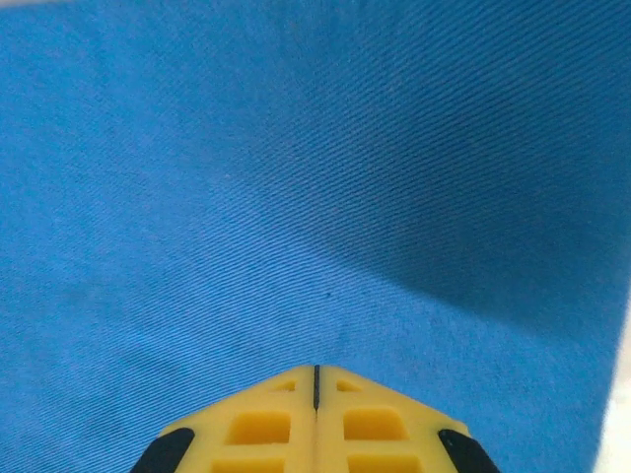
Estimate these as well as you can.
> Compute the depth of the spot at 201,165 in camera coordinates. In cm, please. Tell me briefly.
About 14.2 centimeters.
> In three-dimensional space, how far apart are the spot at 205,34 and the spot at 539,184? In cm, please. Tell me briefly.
Close to 11.8 centimeters.
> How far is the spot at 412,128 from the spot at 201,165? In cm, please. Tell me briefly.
About 7.6 centimeters apart.
